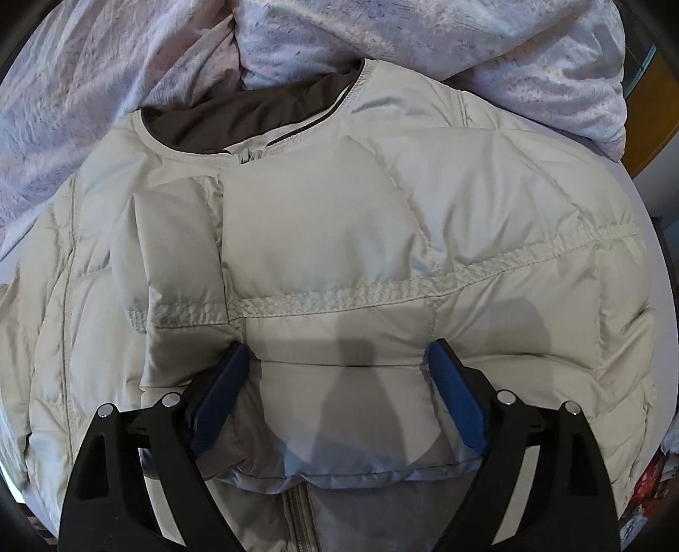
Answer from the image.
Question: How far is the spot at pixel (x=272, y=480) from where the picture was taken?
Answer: Roughly 7.7 cm.

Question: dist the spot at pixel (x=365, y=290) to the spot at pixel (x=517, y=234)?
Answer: Roughly 7.4 cm.

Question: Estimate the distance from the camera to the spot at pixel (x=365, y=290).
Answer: Roughly 9.9 cm.

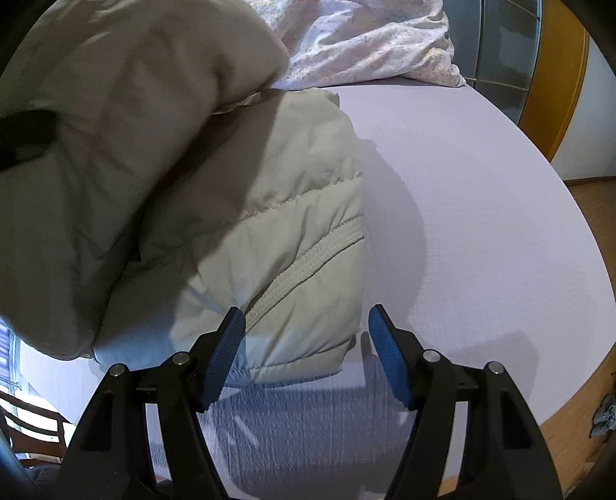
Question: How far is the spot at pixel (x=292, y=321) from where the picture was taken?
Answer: Roughly 11.8 cm.

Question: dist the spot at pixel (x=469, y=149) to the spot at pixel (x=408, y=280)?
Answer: Roughly 19.6 cm.

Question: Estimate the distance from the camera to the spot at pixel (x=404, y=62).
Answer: Roughly 27.3 cm.

